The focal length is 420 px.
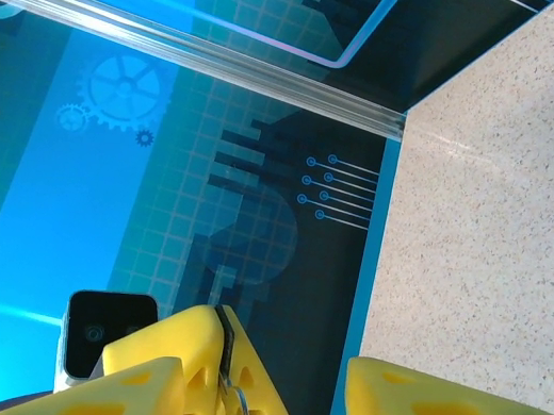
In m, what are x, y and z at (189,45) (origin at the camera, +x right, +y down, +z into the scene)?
(-0.156, -0.287, 0.740)

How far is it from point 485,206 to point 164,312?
49.1 centimetres

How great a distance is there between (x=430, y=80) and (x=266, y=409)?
0.692 m

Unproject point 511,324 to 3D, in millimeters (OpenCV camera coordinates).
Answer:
(218, 109, 390)

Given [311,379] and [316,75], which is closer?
[311,379]

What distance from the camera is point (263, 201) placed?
2.451ft

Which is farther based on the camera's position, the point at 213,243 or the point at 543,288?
the point at 213,243

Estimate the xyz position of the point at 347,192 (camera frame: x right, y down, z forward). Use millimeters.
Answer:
(132, -28, 791)

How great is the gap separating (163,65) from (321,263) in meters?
0.455

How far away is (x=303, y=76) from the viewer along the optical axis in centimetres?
77.4

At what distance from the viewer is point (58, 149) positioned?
2.217 ft

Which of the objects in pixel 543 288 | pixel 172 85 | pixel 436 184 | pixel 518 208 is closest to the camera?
pixel 543 288

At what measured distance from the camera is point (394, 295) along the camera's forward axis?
1.988 ft

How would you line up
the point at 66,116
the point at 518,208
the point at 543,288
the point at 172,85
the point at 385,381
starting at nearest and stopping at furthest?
the point at 385,381 → the point at 543,288 → the point at 518,208 → the point at 66,116 → the point at 172,85

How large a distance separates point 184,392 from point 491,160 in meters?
0.493

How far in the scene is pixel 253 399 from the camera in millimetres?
112

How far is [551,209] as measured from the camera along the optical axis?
39.2 centimetres

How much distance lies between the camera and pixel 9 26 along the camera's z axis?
0.693 metres

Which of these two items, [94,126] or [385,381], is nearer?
[385,381]

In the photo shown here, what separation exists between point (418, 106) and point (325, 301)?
1.221ft

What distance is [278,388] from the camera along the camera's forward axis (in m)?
0.691

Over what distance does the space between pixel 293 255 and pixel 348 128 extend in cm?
27.2

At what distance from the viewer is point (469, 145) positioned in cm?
54.9
